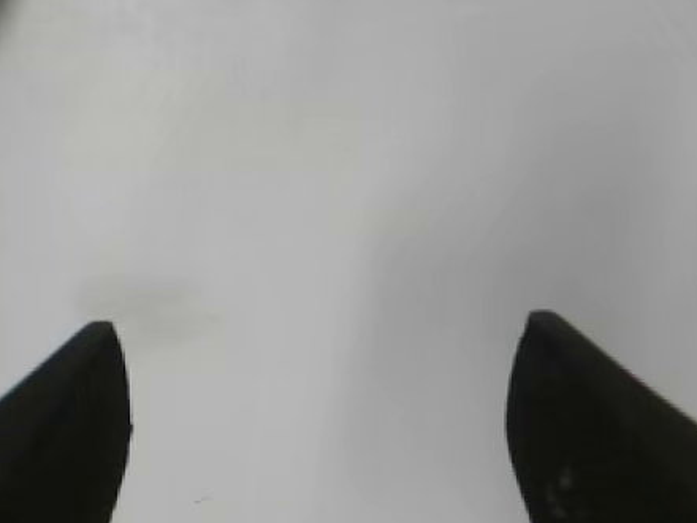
### how far away is the spot at (x=501, y=216) from the camera in this shot
Use a full sentence.
The distance from the camera to the spot at (x=501, y=216) is 335 mm.

### how far away is the spot at (x=376, y=7) from the camera in this shot
Use a full sentence.
The distance from the camera to the spot at (x=376, y=7) is 314 mm.

### how far away is the spot at (x=173, y=222) from the camera in this shot
Use a full sentence.
The distance from the camera to the spot at (x=173, y=222) is 331 mm.

### how far away is the spot at (x=426, y=29) from the camera in this shot
Use a full sentence.
The distance from the camera to the spot at (x=426, y=29) is 316 mm.

### how far away is the spot at (x=640, y=198) from the camera in this shot
Use a full sentence.
The distance from the camera to the spot at (x=640, y=198) is 335 mm.

### how far away is the spot at (x=110, y=406) from the camera in this shot
Use a full sentence.
The distance from the camera to the spot at (x=110, y=406) is 109 mm.

### What's the range from the camera to the spot at (x=583, y=84)? Use a full sentence.
In this image, the depth of the spot at (x=583, y=84) is roughly 323 mm.

